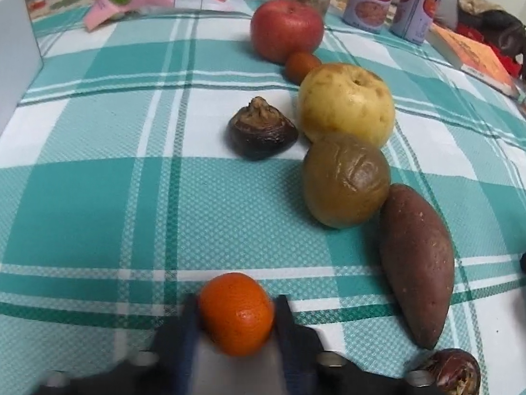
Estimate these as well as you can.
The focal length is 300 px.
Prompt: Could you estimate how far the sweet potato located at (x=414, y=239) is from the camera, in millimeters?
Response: 117

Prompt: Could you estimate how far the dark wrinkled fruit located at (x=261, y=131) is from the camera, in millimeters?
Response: 158

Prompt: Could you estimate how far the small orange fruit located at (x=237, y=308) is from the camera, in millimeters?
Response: 101

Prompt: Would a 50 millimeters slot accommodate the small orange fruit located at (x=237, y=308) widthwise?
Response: yep

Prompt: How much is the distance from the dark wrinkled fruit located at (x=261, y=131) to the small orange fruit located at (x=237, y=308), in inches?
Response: 4.0

